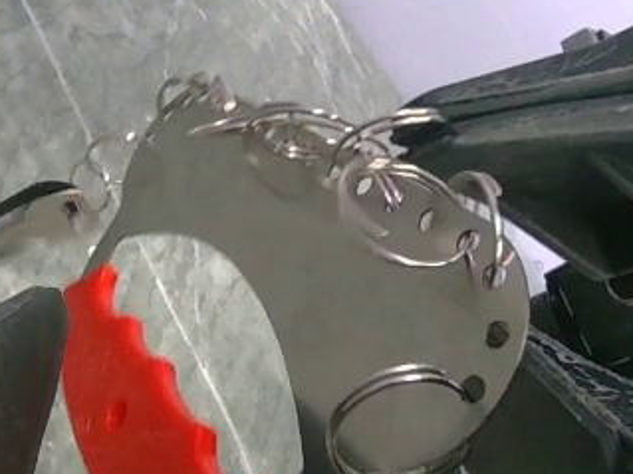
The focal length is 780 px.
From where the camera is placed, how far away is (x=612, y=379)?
0.102 meters

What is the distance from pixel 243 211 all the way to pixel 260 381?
229mm

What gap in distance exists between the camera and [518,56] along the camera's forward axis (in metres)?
0.769

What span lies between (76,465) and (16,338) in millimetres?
150

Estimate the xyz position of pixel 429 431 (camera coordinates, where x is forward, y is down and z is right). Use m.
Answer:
(0.116, 0.029, 0.017)

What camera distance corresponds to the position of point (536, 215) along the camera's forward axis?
17.7cm

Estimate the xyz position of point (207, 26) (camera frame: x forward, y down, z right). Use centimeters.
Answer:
(48.0, -13.1, -6.8)

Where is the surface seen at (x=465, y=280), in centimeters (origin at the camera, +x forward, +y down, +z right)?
(12.3, 0.7, 2.3)

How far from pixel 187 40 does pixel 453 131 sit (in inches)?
13.14

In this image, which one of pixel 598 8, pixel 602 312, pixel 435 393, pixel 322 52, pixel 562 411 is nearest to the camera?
pixel 562 411

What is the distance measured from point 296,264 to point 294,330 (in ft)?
0.038

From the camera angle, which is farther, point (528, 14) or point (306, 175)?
point (528, 14)

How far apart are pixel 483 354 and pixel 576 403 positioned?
0.030 metres

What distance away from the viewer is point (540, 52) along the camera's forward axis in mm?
764

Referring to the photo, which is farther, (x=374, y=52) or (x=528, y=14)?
(x=374, y=52)

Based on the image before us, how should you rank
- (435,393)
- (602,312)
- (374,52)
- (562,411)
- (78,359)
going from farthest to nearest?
1. (374,52)
2. (602,312)
3. (78,359)
4. (435,393)
5. (562,411)

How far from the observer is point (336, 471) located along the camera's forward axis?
11.7 cm

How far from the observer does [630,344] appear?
503 mm

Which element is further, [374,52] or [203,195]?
[374,52]

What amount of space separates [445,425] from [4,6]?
292 millimetres

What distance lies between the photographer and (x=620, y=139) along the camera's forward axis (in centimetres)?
15.0

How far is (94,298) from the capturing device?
0.153 metres

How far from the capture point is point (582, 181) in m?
0.170
